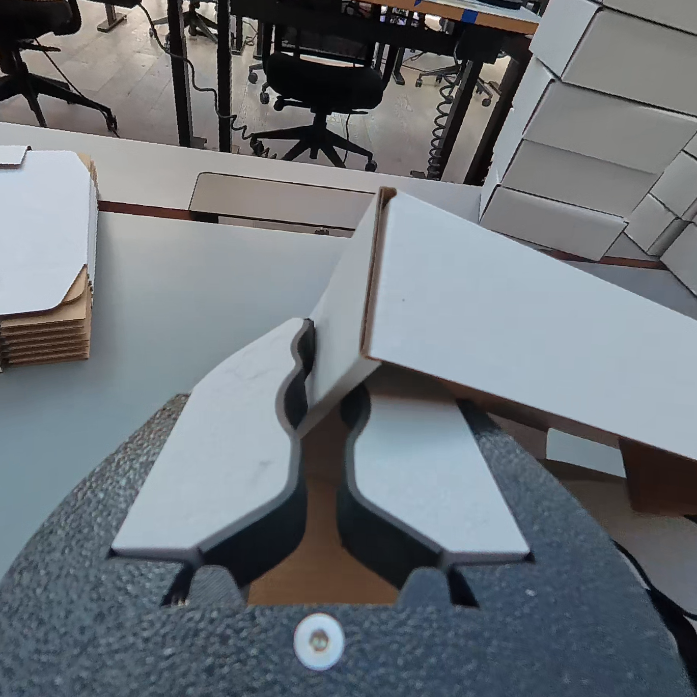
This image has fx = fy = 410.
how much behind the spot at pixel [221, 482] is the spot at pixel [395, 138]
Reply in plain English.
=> The range offset of the spot at pixel [395, 138] beyond the spot at pixel [221, 482] is 106.6 inches.
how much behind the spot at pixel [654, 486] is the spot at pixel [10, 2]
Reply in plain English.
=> The range offset of the spot at pixel [10, 2] beyond the spot at pixel [654, 486] is 57.8 inches.
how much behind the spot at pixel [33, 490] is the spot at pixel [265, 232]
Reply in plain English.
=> The range offset of the spot at pixel [265, 232] beyond the spot at pixel [33, 490] is 8.7 inches.
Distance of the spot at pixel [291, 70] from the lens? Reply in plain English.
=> The range from the camera to the spot at pixel [291, 70] is 68.8 inches.
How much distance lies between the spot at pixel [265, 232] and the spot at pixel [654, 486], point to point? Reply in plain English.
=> The spot at pixel [265, 232] and the spot at pixel [654, 486] sit about 15.2 inches from each other.
